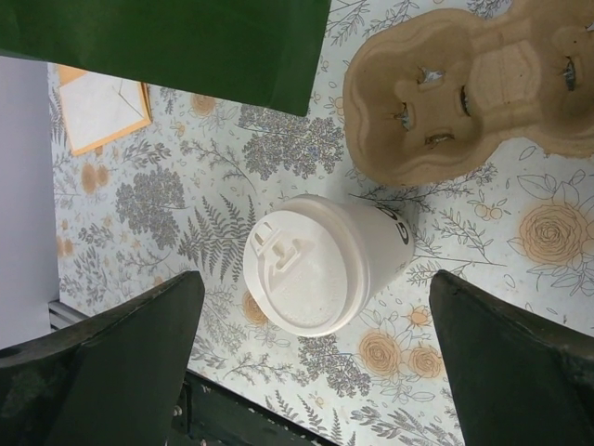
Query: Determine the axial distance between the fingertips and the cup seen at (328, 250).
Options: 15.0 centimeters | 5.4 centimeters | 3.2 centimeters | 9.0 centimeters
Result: 5.4 centimeters
